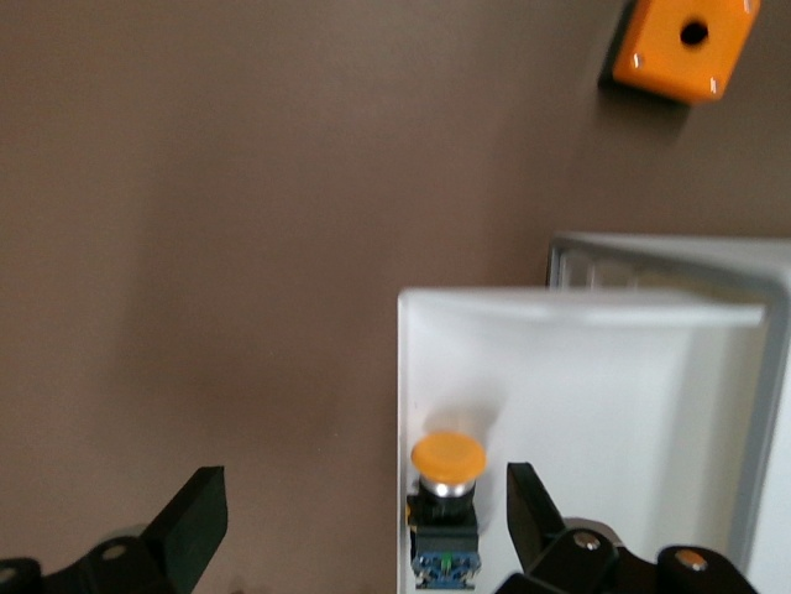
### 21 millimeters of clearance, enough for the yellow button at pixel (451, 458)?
no

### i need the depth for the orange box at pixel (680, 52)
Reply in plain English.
The camera sees the orange box at pixel (680, 52) at a depth of 362 millimeters.

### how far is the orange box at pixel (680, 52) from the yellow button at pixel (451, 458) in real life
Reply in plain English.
Straight-line distance, the yellow button at pixel (451, 458) to the orange box at pixel (680, 52): 350 millimeters.

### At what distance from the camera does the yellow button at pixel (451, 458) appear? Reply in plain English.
From where the picture was taken, the yellow button at pixel (451, 458) is about 237 millimeters away.

